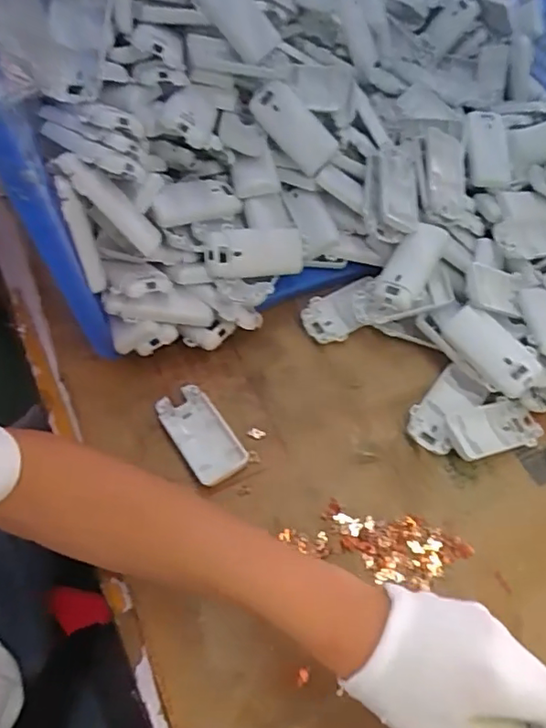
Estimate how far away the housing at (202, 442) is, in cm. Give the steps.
Edge pixels: (165, 397), (221, 482)
Actual span ≈ 9.3 cm
Span in the image = √((221 - 165)² + (482 - 397)²) = 102 px
Focal length ≈ 560 px
Distance from the camera = focal length · actual span / span in the image = 560 · 9.3 / 102 = 51.1 cm
